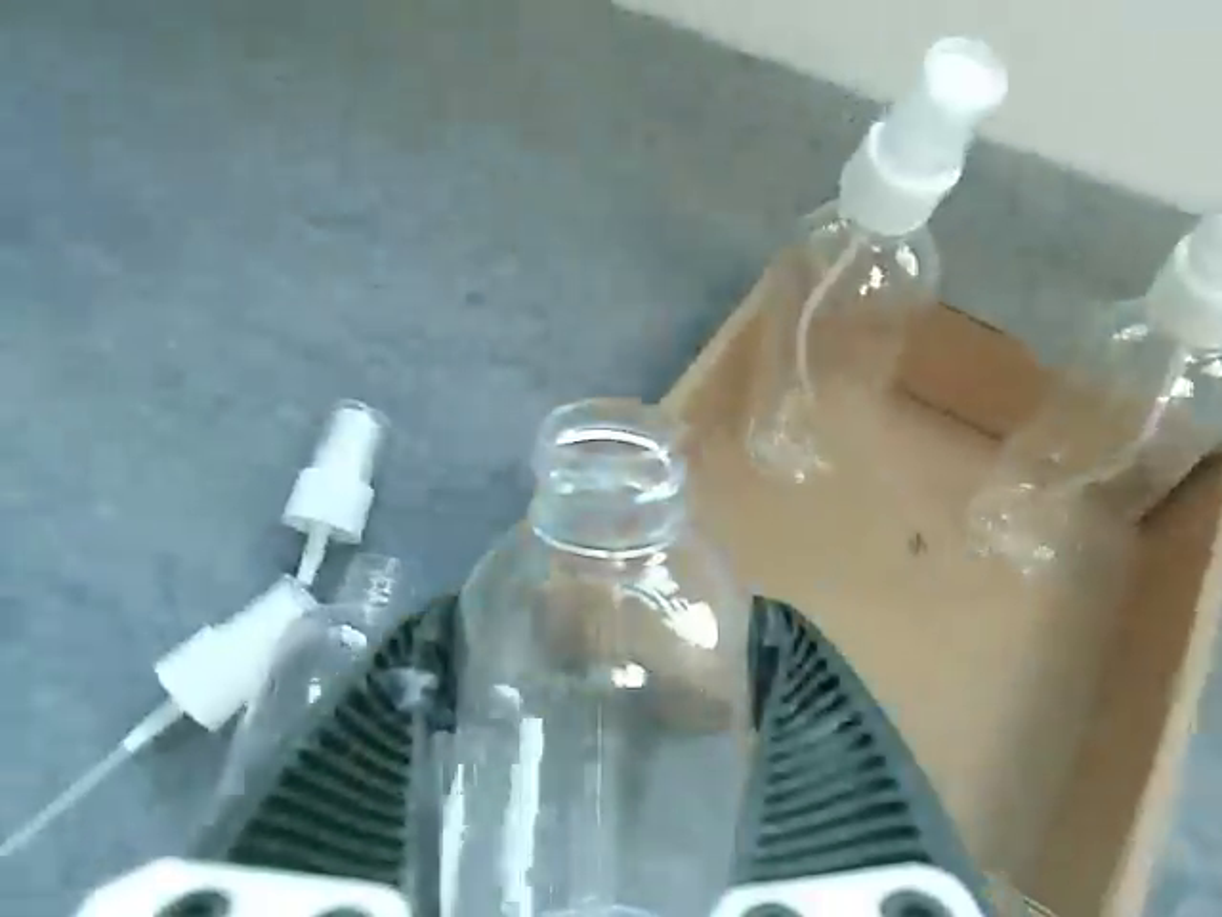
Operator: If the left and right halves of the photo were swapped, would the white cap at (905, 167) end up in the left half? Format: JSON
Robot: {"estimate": "yes"}
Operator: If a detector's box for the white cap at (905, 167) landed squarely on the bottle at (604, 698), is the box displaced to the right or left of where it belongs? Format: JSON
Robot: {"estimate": "left"}
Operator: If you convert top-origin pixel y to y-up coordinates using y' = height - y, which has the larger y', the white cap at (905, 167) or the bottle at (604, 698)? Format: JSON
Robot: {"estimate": "the white cap"}
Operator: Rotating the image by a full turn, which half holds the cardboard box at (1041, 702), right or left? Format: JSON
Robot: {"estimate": "right"}
